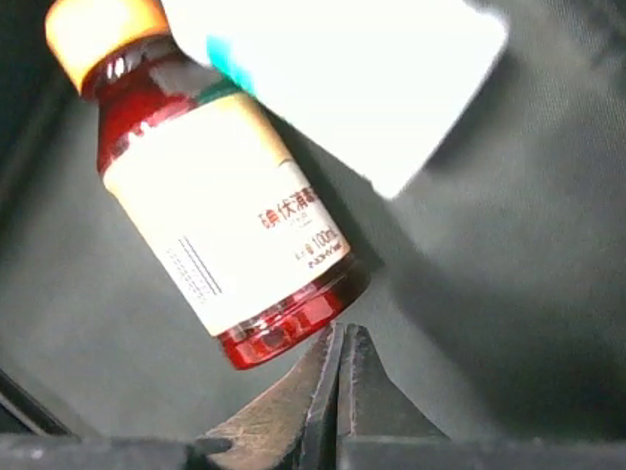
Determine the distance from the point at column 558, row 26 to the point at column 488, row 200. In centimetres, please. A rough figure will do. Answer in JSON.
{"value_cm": 5}
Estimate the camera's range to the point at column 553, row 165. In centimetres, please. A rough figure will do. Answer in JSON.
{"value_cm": 15}
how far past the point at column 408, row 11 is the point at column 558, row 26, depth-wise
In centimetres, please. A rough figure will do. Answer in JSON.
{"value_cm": 3}
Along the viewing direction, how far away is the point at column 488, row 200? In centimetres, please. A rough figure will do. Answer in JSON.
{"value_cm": 16}
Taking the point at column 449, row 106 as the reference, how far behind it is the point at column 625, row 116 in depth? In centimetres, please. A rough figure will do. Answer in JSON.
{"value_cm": 3}
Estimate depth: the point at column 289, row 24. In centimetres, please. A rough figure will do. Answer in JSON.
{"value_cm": 12}
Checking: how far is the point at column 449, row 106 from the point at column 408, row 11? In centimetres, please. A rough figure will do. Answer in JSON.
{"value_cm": 2}
